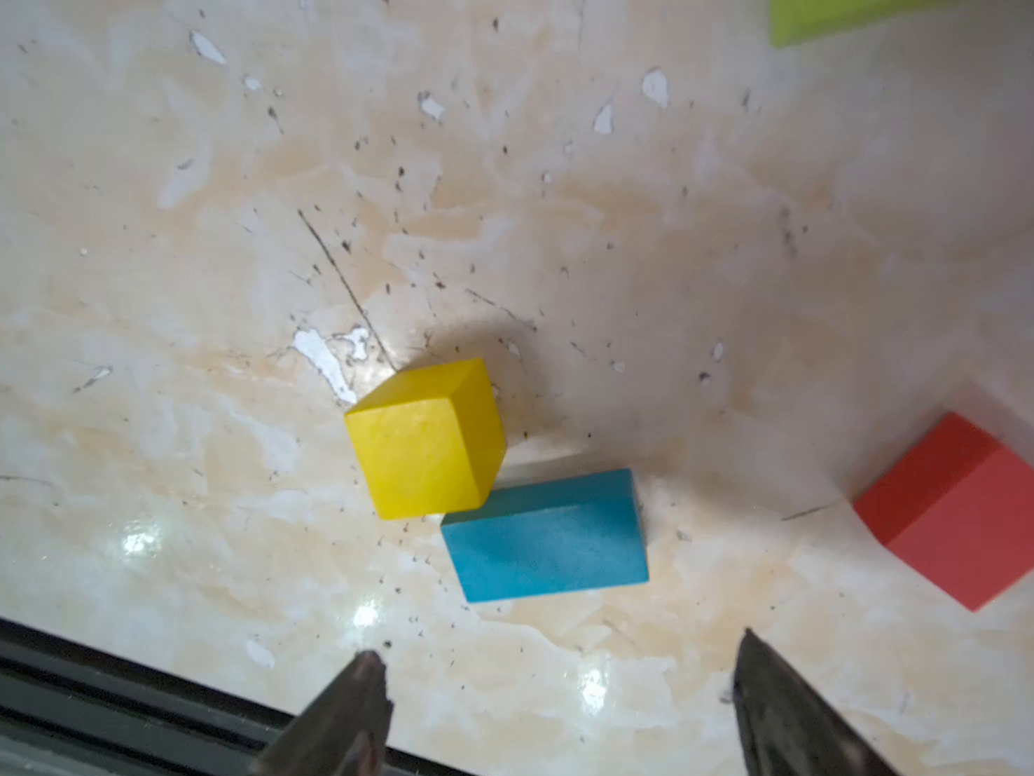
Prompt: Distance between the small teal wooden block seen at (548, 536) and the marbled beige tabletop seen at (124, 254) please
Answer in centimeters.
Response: 12.6 cm

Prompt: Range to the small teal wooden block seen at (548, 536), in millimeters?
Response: 116 mm

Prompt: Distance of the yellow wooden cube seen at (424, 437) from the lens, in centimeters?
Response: 9.8 cm

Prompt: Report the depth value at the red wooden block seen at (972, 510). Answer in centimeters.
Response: 9.9 cm

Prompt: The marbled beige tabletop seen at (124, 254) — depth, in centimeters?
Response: 11.9 cm

